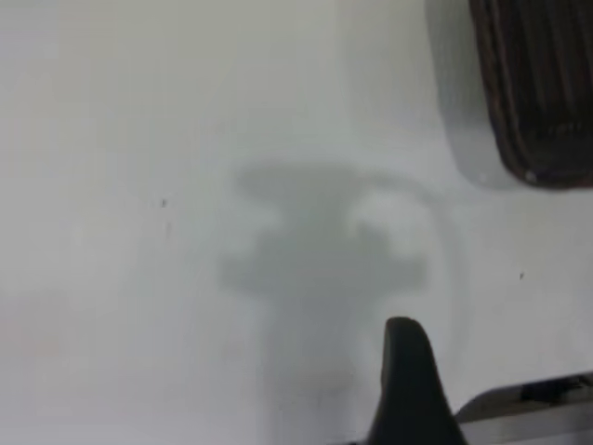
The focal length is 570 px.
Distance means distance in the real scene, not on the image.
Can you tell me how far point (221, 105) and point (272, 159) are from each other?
2.40 inches

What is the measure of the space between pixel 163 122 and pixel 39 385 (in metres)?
0.247

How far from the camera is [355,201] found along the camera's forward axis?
46.9 cm

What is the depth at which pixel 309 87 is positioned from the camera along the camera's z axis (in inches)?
18.42

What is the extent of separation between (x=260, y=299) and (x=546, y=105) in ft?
0.898

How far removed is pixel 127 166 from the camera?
0.478m

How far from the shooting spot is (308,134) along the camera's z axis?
46.9cm

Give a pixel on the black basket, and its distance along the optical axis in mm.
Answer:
(537, 93), 443 mm

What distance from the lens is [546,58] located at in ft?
1.447

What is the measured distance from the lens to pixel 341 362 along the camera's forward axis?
0.474 meters

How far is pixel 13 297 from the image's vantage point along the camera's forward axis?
0.488m

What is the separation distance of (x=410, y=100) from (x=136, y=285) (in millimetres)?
274

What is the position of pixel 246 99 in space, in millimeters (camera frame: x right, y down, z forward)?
(-41, -102, 471)

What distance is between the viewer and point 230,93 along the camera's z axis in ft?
1.547

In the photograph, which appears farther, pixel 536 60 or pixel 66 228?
pixel 66 228

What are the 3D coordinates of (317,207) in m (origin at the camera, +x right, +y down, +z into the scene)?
(0.017, -0.013, 0.471)

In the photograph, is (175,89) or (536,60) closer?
(536,60)
